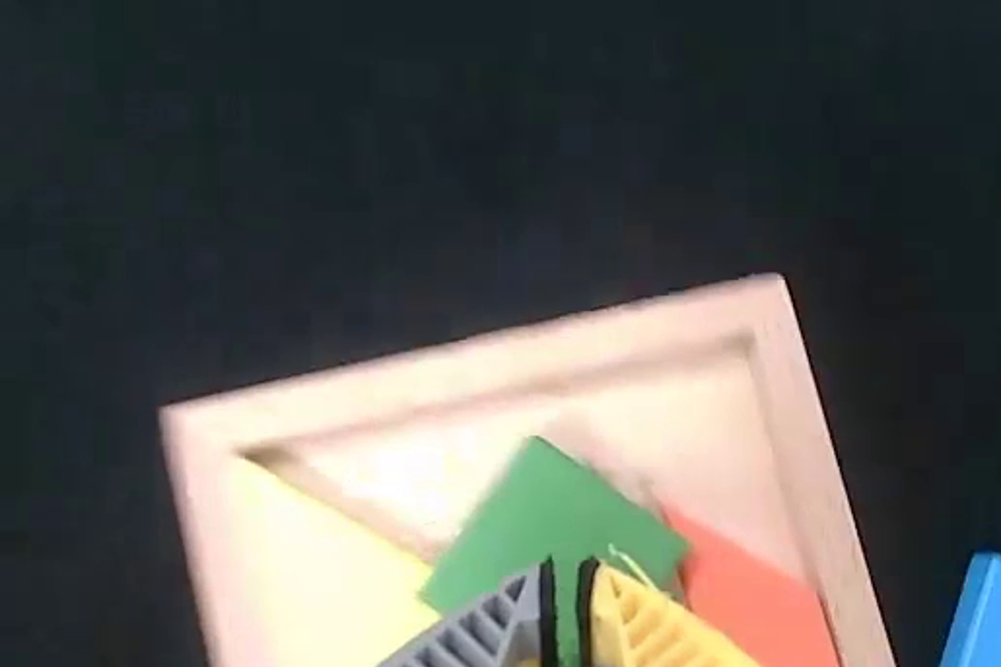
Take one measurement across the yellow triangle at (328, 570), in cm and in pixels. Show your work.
Real span ≈ 2.7 cm
Edge pixels: (253, 596), (399, 547)
Span in the image = √((399 − 253)² + (596 − 547)²) = 154 px
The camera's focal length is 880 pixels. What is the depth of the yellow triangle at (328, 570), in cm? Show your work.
Depth = focal length × real span ÷ span in the image = 880 × 2.7 ÷ 154 = 15.4 cm
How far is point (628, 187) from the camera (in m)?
0.190
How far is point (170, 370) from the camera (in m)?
0.168
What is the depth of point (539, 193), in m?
0.186
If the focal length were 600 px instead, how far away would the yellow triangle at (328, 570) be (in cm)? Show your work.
Depth = focal length × real span ÷ span in the image = 600 × 2.7 ÷ 154 = 10.5 cm
